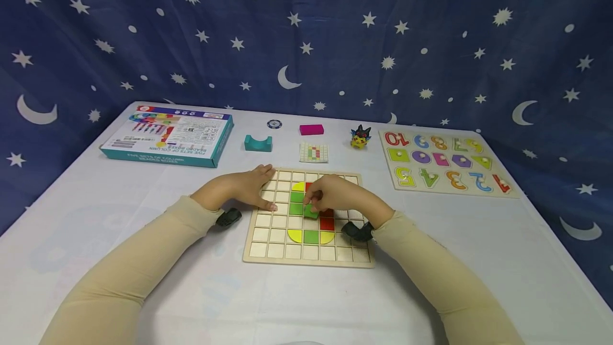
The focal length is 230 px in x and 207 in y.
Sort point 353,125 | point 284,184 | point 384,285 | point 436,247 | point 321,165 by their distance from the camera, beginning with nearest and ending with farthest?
point 436,247, point 384,285, point 284,184, point 321,165, point 353,125

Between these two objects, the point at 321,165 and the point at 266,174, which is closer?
the point at 266,174

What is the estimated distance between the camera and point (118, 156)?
18.56 inches

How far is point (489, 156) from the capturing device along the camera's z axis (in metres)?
0.613

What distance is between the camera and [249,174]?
411 mm

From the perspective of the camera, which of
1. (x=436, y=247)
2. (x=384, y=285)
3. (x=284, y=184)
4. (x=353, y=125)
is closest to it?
(x=436, y=247)

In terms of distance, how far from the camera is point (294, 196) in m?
0.460

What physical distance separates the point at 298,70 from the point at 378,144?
0.287 metres

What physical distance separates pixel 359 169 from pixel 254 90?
0.348m

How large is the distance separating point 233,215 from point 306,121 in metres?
0.367

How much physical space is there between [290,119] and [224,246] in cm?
41.2

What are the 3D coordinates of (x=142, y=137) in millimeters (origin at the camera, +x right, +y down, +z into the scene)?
(-350, -84, 488)

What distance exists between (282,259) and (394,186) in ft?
0.978

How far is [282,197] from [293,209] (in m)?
0.037

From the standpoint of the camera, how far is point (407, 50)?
51.0 cm

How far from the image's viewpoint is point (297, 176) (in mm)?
501

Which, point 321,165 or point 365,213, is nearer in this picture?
point 365,213

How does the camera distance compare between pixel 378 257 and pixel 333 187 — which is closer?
pixel 333 187

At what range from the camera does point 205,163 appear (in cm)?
47.9

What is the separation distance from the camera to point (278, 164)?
51.9cm

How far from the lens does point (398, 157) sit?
571mm

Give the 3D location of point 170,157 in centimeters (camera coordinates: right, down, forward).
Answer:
(-28.2, -3.4, 47.4)

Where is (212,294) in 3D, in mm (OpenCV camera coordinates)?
(-139, 199, 337)
